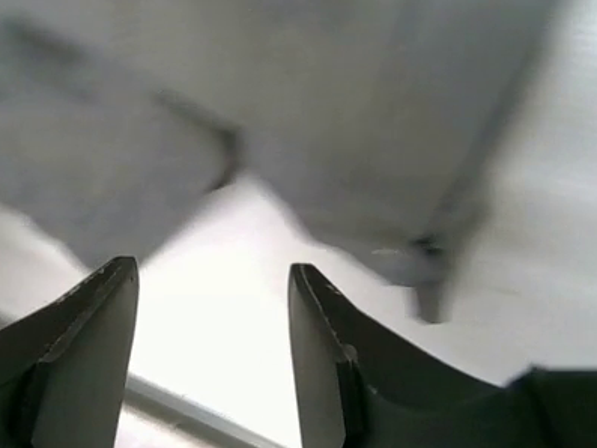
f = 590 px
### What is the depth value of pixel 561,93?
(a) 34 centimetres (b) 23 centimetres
(b)

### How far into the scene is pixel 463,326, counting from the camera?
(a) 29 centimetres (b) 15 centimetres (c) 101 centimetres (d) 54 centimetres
(a)

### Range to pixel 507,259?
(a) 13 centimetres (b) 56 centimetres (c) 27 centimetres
(c)

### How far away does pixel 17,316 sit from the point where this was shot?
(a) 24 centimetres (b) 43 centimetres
(b)

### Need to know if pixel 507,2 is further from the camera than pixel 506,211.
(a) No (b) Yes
(a)

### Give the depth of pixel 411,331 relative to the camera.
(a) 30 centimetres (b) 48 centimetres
(a)

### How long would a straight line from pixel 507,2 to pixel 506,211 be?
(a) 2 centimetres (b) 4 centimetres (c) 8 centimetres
(c)

